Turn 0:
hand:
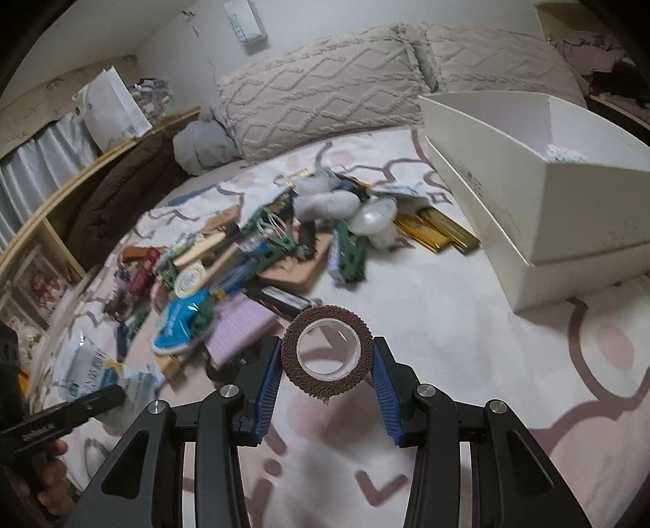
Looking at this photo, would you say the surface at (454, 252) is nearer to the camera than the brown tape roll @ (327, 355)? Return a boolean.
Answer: False
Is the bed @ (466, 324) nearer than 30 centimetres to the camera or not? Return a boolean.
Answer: True
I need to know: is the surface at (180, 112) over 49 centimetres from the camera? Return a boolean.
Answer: True
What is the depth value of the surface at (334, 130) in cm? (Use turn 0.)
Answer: 66.5
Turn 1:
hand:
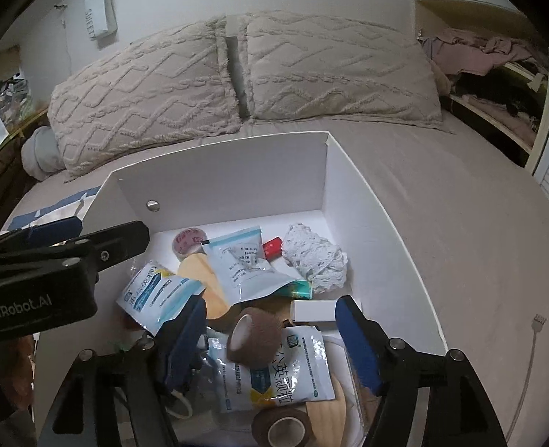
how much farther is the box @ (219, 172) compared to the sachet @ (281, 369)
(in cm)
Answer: 10.8
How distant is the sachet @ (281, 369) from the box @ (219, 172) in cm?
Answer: 20.9
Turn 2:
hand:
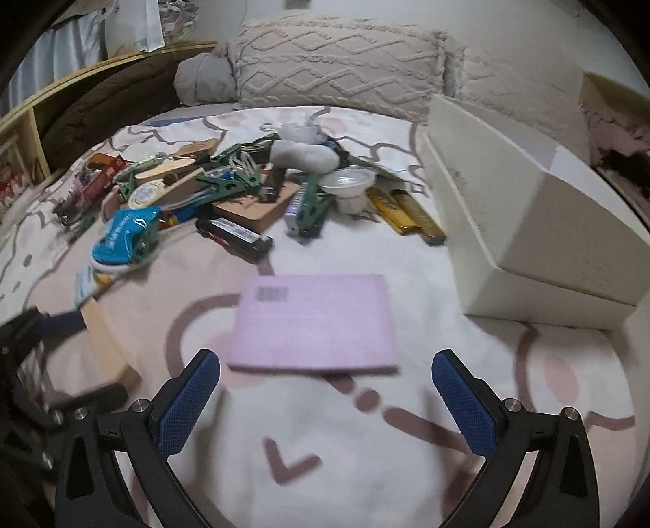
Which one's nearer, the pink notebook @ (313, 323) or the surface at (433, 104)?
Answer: pink notebook @ (313, 323)
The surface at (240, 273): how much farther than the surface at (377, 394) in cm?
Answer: 5.5
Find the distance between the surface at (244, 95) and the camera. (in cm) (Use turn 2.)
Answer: 60.7
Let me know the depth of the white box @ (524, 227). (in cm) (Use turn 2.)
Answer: 10.5
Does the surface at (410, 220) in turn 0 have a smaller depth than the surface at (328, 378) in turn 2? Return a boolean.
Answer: False
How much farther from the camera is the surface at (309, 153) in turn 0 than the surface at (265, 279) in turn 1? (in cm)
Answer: 24.7
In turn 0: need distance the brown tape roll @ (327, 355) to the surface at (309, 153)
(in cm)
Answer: 40.4
